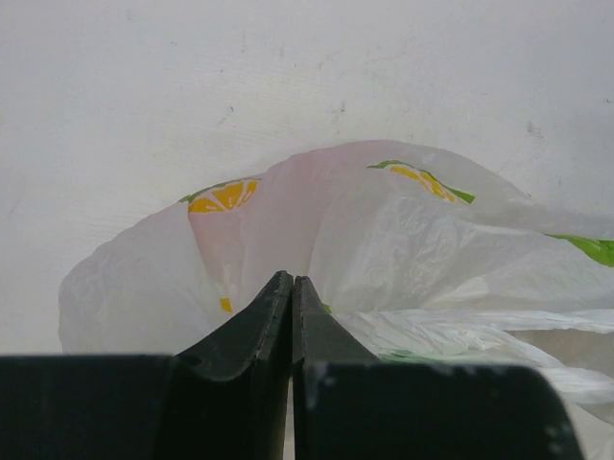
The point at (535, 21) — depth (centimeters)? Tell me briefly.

Somewhere near 43 cm.

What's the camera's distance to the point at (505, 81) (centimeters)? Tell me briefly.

I'd say 41 cm.

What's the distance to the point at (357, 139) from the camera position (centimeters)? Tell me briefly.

It's 37 cm away.

